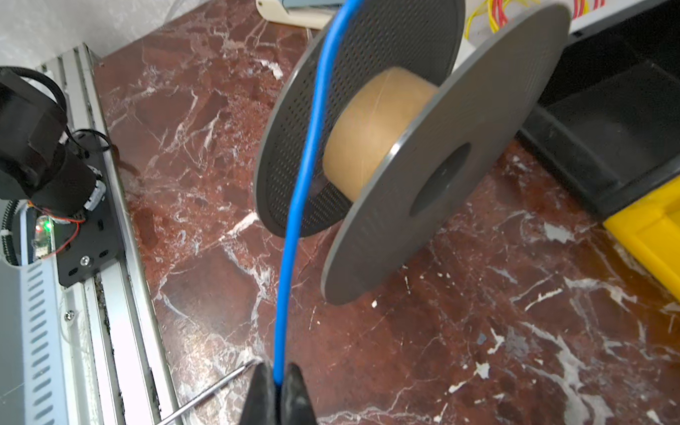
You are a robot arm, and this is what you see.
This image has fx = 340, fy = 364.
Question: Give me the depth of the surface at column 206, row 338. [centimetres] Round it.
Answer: about 29 cm

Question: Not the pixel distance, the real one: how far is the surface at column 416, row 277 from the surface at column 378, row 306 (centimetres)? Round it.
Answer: about 4 cm

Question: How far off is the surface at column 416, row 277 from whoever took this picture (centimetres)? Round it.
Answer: about 31 cm

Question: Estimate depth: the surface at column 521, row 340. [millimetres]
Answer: about 286 mm

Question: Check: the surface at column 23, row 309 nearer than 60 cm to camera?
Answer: yes

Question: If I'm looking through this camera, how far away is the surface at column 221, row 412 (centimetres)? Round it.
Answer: about 27 cm

